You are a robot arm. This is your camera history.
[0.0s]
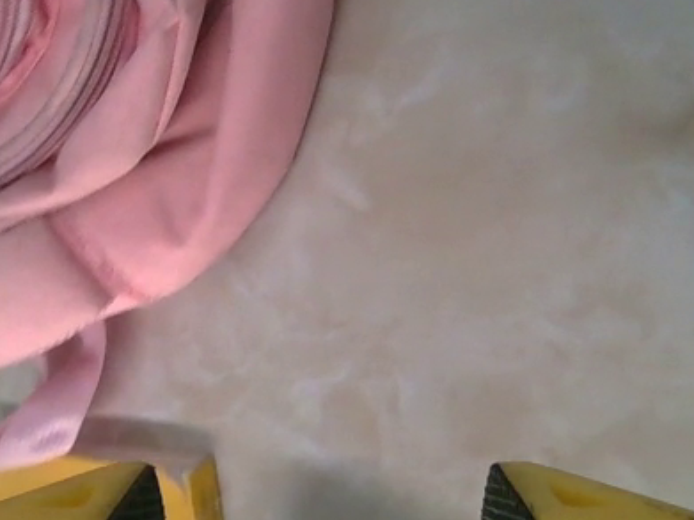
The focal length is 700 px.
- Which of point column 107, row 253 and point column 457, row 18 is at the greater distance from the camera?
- Point column 107, row 253.
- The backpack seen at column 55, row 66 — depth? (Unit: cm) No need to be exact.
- 19 cm.
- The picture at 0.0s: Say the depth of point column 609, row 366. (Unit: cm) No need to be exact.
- 16 cm.
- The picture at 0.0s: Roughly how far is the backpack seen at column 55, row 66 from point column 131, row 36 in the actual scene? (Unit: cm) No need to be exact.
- 2 cm.
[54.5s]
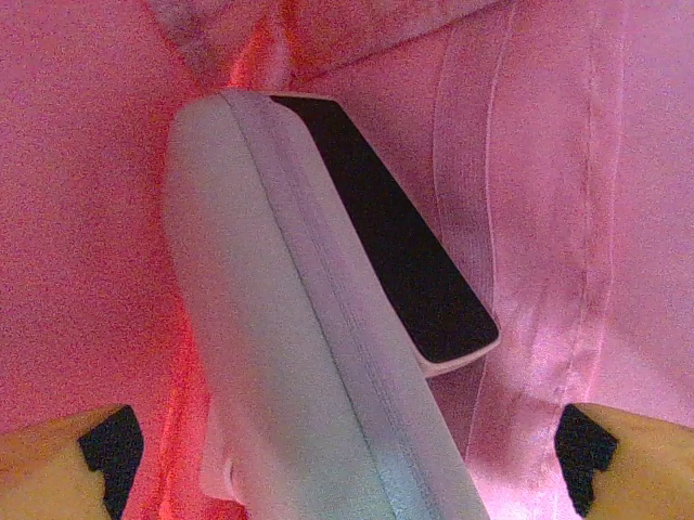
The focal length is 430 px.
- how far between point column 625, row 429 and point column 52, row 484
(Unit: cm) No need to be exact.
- 10 cm.
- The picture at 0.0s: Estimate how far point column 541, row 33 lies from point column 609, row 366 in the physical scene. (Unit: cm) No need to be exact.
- 8 cm.
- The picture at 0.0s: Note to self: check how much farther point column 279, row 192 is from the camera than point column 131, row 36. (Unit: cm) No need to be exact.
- 3 cm.
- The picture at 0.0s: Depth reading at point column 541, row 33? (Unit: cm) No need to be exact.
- 16 cm.
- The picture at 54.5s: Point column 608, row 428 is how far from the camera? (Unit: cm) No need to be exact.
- 8 cm.
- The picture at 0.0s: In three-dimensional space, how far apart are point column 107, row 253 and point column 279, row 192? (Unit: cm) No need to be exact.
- 6 cm.
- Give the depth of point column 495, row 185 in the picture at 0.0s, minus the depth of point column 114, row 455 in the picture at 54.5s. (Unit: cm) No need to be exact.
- 9 cm.
